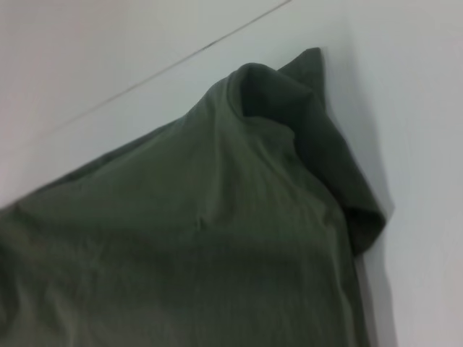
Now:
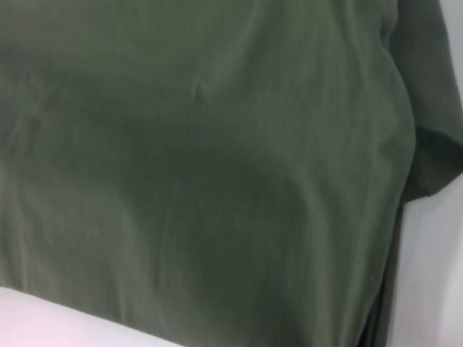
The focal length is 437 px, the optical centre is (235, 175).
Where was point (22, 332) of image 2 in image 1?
out of view
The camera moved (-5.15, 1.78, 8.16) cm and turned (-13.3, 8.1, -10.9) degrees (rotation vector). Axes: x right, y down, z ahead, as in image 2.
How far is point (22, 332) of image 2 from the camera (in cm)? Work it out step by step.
Same point in image 1: out of view, so can't triangulate
Estimated depth ≈ 30.4 cm
